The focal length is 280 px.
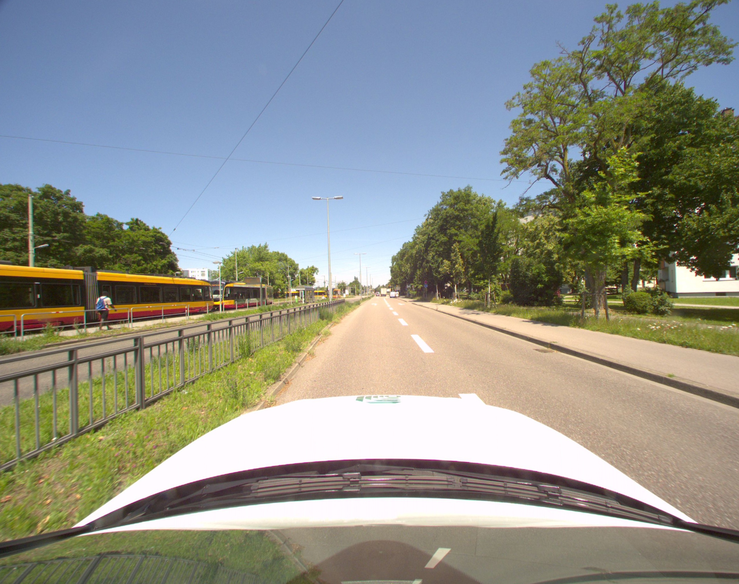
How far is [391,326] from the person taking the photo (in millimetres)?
12259

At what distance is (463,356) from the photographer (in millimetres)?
6556

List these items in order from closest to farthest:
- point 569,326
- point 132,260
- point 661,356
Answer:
point 661,356
point 569,326
point 132,260

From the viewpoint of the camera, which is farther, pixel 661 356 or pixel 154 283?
pixel 154 283

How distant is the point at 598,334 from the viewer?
27.3 feet

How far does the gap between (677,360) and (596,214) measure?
585cm

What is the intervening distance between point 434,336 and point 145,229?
6471 cm

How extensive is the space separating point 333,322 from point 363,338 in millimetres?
4374

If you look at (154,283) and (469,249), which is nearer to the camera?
(154,283)

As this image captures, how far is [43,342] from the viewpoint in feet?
30.2

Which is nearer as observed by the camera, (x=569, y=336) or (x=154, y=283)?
(x=569, y=336)

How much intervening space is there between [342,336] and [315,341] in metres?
1.53

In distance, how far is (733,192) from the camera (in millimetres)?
12141

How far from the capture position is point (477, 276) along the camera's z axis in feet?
119

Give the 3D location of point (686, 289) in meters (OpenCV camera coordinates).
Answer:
(29.39, -0.14, 26.06)

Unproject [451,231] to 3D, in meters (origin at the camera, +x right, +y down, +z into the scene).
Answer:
(10.28, -7.77, 36.98)

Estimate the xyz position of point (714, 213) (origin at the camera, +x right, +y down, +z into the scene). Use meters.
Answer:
(14.47, -3.23, 11.77)

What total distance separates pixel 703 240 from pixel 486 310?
36.8 ft

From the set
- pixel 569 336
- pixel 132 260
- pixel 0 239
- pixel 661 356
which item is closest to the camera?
pixel 661 356

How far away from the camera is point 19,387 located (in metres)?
5.00

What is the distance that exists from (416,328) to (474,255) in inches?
1213

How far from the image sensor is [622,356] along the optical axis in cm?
581

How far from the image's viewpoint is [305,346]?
24.0 feet
